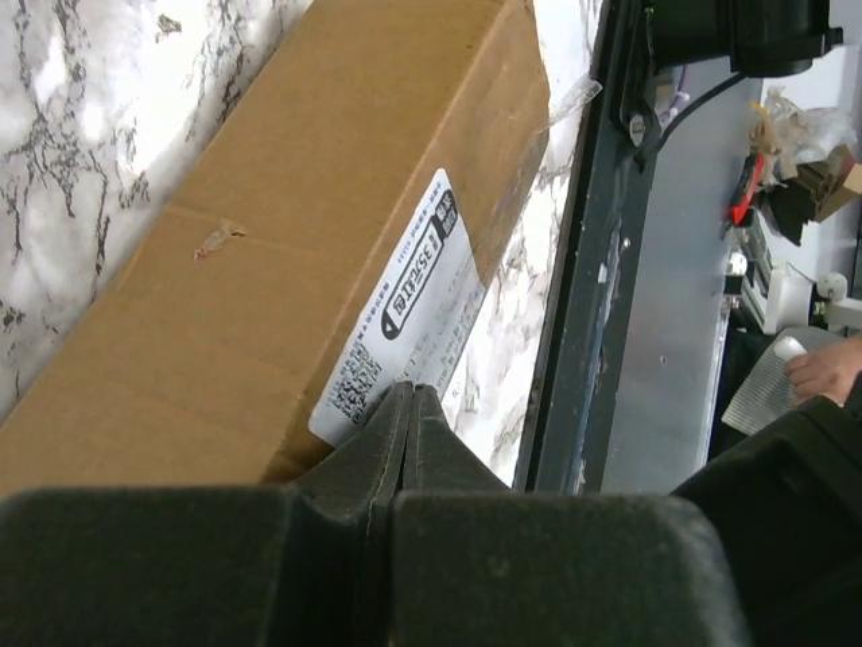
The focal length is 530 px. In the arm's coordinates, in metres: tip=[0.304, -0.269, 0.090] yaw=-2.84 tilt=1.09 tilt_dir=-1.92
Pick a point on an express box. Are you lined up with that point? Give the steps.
Express box: at (256, 270)
Spot straight below the gripper: (412, 396)
Gap right in the image ~ -0.038 m
Gap up in the image ~ 0.035 m
Image right, in the arm's axes = (cos(yaw), sin(yaw)) = (cos(-2.84), sin(-2.84)) = (-0.955, -0.297)
Image up, in the arm's axes = (-sin(yaw), cos(yaw)) = (0.297, -0.955)
Move = gap right * image right + gap up * image up = -0.038 * (-0.955, -0.297) + 0.035 * (0.297, -0.955) = (0.047, -0.022) m
Goal = tip + move = (0.304, -0.269) + (0.047, -0.022) = (0.351, -0.291) m
Length of the move = sqrt(0.047**2 + (-0.022)**2) = 0.052 m
Lined up (within 0.02 m)? 0.052 >= 0.02, so no
